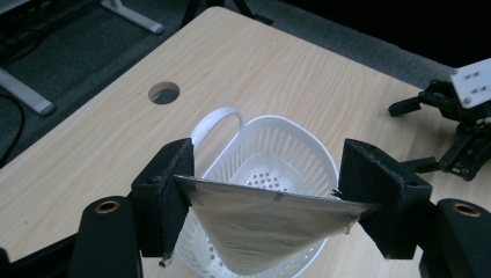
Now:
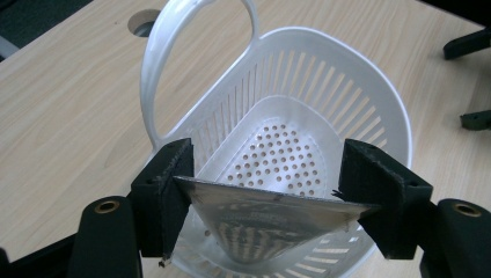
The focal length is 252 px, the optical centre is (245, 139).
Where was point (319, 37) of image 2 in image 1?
[284, 121]
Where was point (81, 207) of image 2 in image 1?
hidden
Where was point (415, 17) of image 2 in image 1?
[369, 83]
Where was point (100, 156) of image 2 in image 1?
hidden
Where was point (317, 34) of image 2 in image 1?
[283, 119]
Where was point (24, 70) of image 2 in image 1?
[72, 133]
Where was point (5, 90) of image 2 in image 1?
[59, 150]
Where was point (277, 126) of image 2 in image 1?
[263, 174]
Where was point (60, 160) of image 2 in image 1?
hidden
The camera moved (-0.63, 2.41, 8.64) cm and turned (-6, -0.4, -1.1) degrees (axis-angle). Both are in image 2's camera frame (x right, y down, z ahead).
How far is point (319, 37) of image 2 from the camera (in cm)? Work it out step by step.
In image 1: (284, 121)
Lens distortion: small
With the camera's turn undone = (284, 121) rotated by (6, 0.4, 1.1) degrees = (287, 95)
Shift in y = 95 - 37 = 58 px
Pixels from centre = 95 - 139 = -44 px
Depth = (focal length × move down - pixels from centre × move ahead) / shift = (252 × 2.41 - (-44) × 8.64) / 58 = (607.32 - (-380.16)) / 58 = 987.48 / 58 = 17.0 cm
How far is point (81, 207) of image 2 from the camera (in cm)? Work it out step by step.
In image 1: hidden, so can't triangulate
Depth by eye ≈ 20.9 cm
